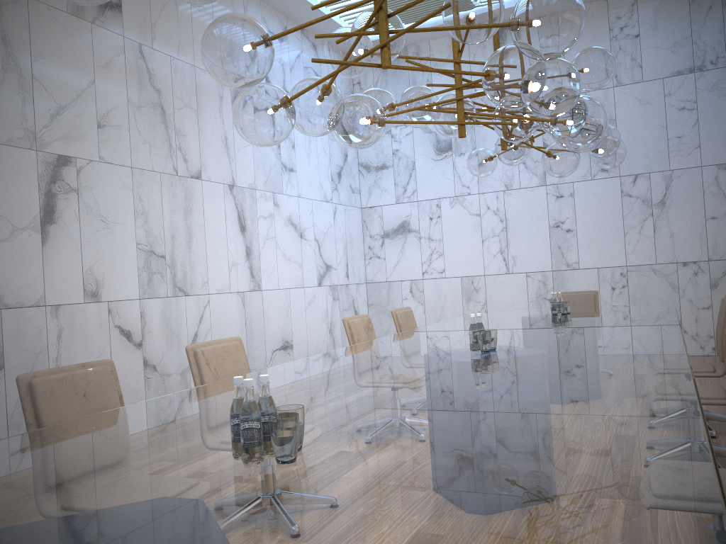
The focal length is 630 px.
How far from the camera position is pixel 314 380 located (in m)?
2.89

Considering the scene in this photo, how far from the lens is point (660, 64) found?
27.9 ft

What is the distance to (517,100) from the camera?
2774 millimetres

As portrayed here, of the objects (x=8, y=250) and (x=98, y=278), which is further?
(x=98, y=278)

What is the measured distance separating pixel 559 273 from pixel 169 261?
18.2ft

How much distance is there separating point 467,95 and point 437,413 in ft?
6.78

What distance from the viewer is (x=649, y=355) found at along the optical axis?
3000mm

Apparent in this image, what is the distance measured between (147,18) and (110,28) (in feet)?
1.82

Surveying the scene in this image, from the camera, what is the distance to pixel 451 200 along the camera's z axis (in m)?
9.79

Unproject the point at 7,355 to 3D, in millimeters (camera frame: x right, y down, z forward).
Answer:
(-2662, 629, 4708)

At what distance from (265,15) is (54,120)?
387 centimetres

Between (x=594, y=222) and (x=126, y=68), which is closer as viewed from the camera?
(x=126, y=68)

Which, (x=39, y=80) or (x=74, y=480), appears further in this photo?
(x=39, y=80)

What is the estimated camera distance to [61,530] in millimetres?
1209

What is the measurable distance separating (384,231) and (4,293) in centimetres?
639

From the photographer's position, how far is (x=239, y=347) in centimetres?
375

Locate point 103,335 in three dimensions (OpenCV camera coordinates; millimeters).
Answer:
(-2276, 557, 5523)

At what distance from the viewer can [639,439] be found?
1.57 m

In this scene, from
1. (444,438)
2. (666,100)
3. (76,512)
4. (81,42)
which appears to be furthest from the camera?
(666,100)

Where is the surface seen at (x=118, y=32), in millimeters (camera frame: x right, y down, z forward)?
(-2297, -2250, 5912)

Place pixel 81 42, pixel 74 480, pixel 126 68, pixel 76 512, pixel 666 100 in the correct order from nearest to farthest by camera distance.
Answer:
pixel 76 512 < pixel 74 480 < pixel 81 42 < pixel 126 68 < pixel 666 100

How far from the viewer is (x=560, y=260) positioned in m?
9.09

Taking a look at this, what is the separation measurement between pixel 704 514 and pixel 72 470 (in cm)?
145
